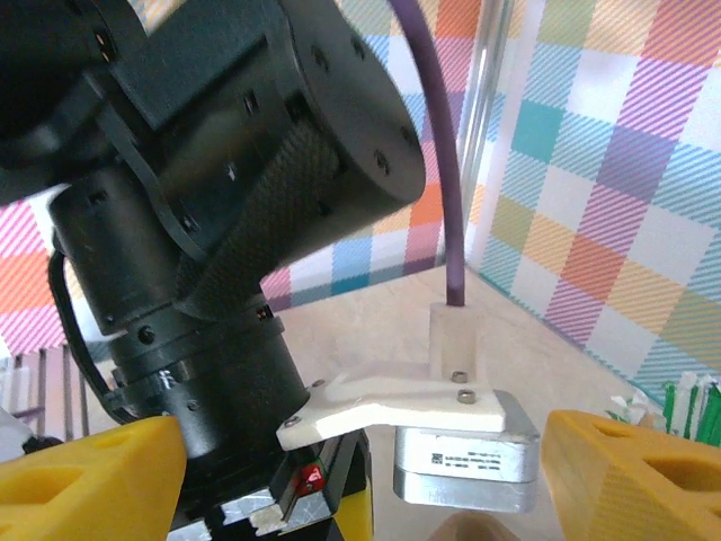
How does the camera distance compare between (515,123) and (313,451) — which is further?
(515,123)

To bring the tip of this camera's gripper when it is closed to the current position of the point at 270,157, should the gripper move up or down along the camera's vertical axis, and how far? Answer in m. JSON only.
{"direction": "up", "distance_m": 0.061}

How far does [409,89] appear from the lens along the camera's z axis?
74.4cm

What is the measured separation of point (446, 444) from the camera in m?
0.132

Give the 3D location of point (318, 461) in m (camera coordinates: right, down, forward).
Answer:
(-0.012, 0.060, 0.139)

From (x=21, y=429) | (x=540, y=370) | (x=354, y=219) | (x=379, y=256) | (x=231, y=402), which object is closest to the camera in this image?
(x=354, y=219)

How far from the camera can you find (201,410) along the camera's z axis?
136 mm

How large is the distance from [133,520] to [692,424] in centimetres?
46.8

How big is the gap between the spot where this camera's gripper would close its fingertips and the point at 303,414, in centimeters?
5.7

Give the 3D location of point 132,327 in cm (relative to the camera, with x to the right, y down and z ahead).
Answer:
(-6.9, 1.7, 13.7)

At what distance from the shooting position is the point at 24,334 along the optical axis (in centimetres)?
63.5

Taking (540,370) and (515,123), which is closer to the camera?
(540,370)

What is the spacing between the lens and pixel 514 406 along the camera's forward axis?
13.8cm

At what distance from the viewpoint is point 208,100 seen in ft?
0.348

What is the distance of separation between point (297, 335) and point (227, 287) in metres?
0.610

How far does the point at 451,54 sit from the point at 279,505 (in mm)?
787

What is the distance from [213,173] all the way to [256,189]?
0.015 meters

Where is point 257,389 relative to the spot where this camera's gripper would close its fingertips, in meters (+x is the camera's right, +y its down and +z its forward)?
(-0.033, 0.003, 0.050)

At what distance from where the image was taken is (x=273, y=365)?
150 mm

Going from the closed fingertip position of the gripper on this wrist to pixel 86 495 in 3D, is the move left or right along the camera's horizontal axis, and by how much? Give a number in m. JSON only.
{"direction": "left", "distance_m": 0.039}

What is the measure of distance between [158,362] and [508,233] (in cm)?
80.4

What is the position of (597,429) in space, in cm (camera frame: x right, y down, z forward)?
(4.4, 2.9, 7.9)

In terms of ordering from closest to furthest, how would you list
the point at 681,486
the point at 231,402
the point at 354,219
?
1. the point at 681,486
2. the point at 354,219
3. the point at 231,402

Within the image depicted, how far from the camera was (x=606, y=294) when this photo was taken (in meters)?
0.700

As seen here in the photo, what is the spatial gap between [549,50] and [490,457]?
741 millimetres

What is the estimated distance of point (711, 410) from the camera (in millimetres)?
381

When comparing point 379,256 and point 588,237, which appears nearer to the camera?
point 588,237
